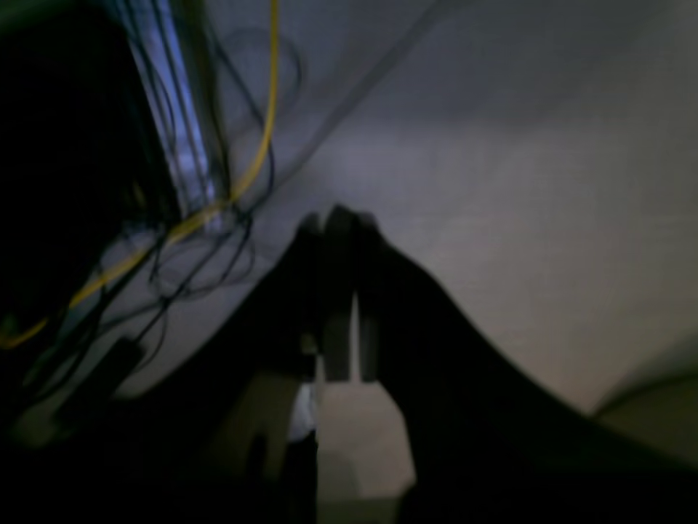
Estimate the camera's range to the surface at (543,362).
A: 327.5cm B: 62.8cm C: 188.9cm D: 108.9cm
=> D
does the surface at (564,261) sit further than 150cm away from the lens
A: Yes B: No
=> B
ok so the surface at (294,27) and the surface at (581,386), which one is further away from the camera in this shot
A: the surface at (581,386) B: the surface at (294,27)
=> A
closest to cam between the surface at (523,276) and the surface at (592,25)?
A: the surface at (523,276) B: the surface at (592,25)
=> B
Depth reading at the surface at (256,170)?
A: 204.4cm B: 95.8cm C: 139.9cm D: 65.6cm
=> D
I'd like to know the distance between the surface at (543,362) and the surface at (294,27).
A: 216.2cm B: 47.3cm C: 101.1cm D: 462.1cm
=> C
